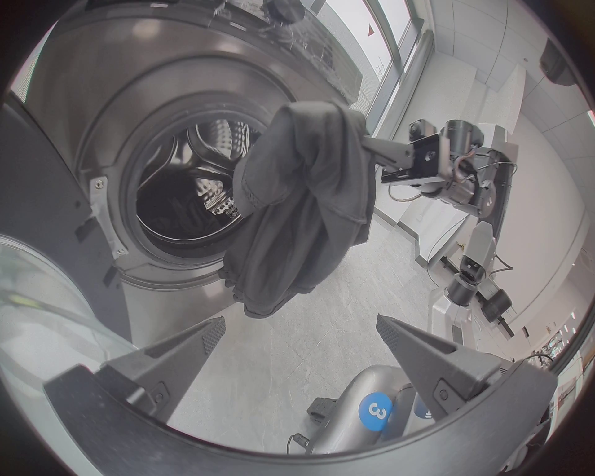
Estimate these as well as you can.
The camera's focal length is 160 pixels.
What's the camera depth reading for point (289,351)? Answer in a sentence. The camera is 51.9 cm from point (289,351).
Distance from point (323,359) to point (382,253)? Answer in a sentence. It's about 118.5 cm.
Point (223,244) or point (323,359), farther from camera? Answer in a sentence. My answer is point (323,359).
